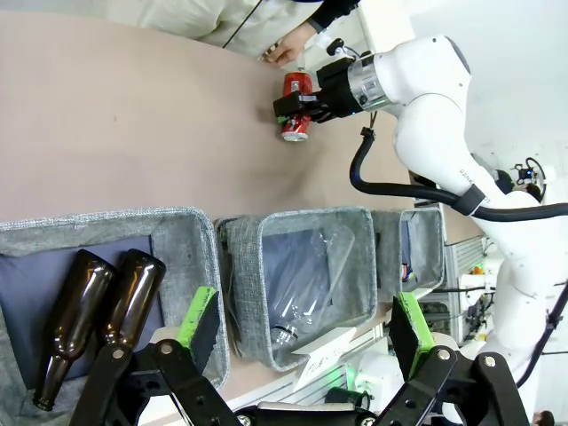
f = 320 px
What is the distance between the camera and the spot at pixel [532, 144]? approximately 2.361 m
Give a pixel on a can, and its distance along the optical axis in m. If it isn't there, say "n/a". [295, 120], 0.571 m
